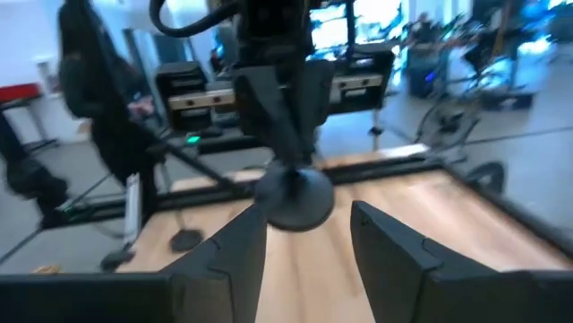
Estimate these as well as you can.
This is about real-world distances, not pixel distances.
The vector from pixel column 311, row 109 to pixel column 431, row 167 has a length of 23.3 inches.
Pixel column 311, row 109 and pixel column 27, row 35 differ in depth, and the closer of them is pixel column 311, row 109.
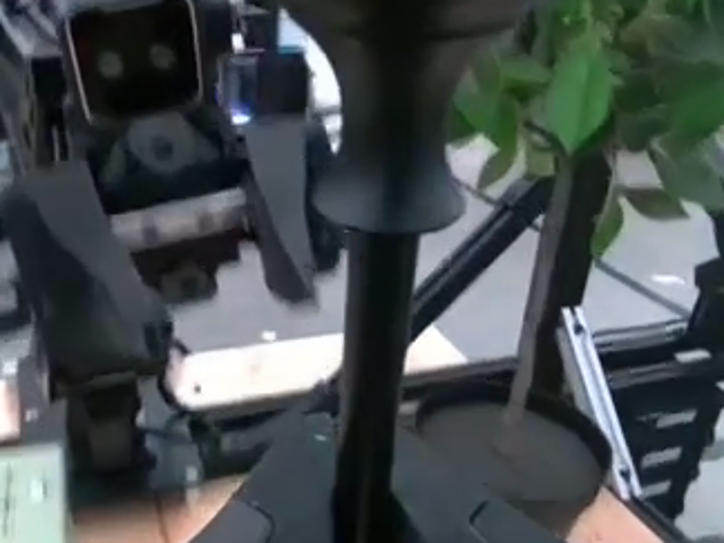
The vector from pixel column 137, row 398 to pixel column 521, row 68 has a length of 13.1 inches.
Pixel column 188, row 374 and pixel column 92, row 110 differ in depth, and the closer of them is pixel column 92, row 110.
